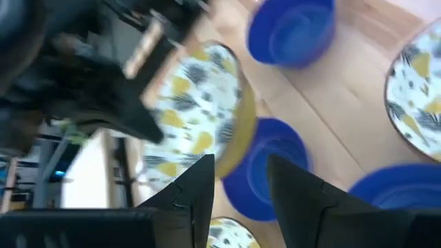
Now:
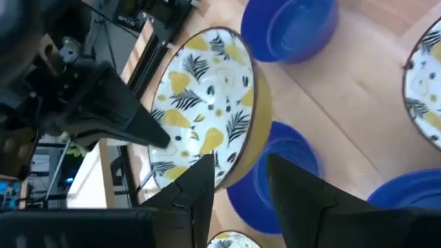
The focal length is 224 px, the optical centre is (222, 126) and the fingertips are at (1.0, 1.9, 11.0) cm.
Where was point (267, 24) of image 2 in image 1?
[271, 30]
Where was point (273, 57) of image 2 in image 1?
[274, 60]
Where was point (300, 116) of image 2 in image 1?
[295, 115]
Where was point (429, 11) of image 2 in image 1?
[413, 29]
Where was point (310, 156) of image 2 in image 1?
[301, 152]
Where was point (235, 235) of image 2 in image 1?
[226, 222]
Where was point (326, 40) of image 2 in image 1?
[323, 49]
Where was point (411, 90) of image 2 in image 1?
[392, 93]
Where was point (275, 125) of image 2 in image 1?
[272, 120]
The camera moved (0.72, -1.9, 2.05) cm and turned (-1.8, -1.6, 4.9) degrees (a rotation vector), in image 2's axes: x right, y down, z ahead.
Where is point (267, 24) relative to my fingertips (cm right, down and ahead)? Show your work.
Same point in image 1: (271, 30)
Lens distortion: small
Corrected for the turn = (271, 30) rotated by (1.8, 1.6, -4.9) degrees = (269, 17)
Parallax in y = 17 - 24 = -7 px, too small to triangulate
Estimated depth ≈ 31.0 cm
Right of the camera ≈ 6.4 cm
Down from the camera ≈ -14.2 cm
From the fingertips = (right, down, depth) - fingertips = (6.4, -14.2, 31.0) - (1.0, 1.9, 11.0) = (5.4, -16.1, 20.0) cm
Would closing now pinch that exact spot? no
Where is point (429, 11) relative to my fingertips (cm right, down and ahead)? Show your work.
Same point in image 1: (413, 29)
Lens distortion: small
Corrected for the turn = (413, 29) rotated by (1.8, 1.6, -4.9) degrees = (417, 1)
Parallax in x = 417 - 429 = -12 px
Pixels from centre = 417 - 222 = 195 px
Depth = (focal length × move right - pixels from centre × move ahead) / parallax = (224 × 0.72 - 195 × 2.05) / (-12) = (161.28 - 399.75) / (-12) = -238.47 / (-12) = 19.9 cm
Right of the camera ≈ 18.6 cm
Down from the camera ≈ -10.3 cm
From the fingertips = (right, down, depth) - fingertips = (18.6, -10.3, 19.9) - (1.0, 1.9, 11.0) = (17.6, -12.2, 8.9) cm
Would closing now pinch that exact spot? no
